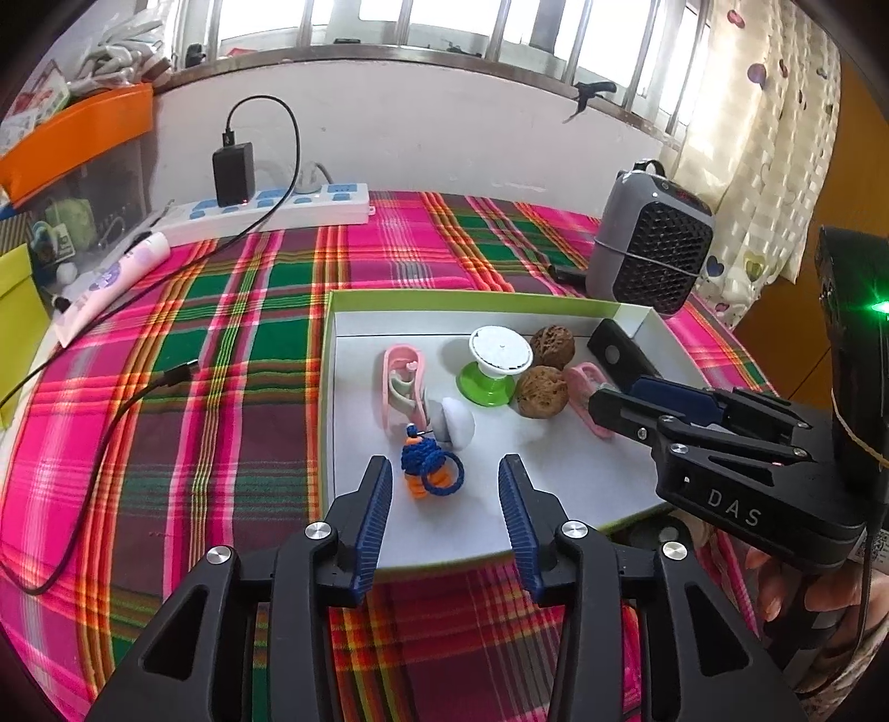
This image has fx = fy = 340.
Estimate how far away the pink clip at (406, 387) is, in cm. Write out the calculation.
True size: about 2.1 cm
Opposite edges: (382, 387), (423, 387)
Size in the image = 423 - 382 = 41 px
Depth = focal length * true size / size in the image = 340 * 2.1 / 41 = 17.4 cm
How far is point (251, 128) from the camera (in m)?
0.331
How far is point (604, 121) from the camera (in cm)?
42.9
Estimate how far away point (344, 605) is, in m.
0.065
